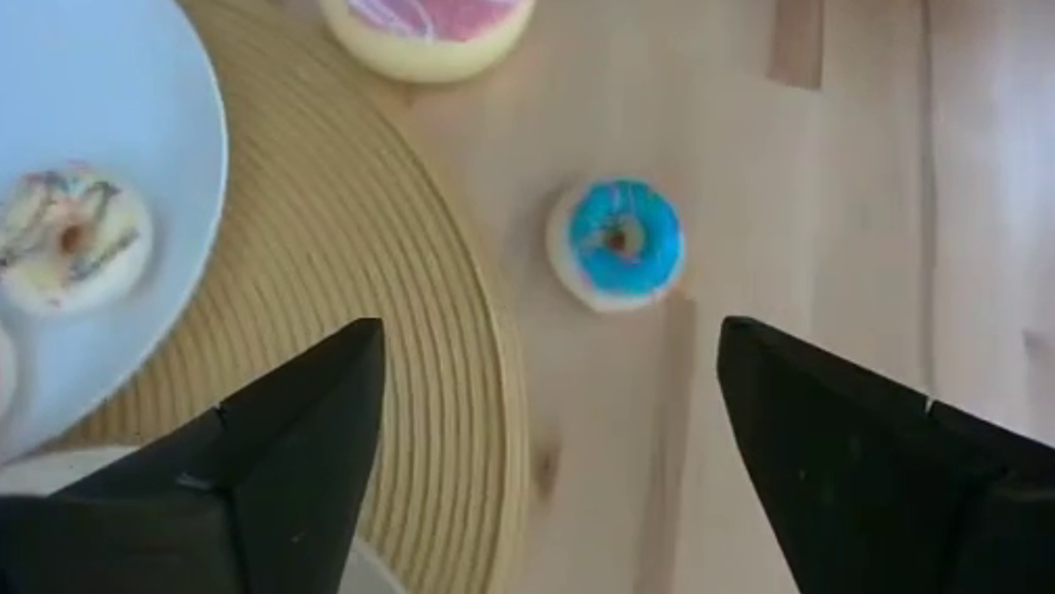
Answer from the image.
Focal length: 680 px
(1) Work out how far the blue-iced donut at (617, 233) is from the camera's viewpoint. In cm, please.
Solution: It's about 24.1 centimeters away.
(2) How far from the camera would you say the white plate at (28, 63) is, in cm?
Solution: That's 23.4 centimeters.
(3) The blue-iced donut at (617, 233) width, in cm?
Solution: Approximately 4.7 centimeters.
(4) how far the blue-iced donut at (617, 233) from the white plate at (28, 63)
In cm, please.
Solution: ~21.4 centimeters
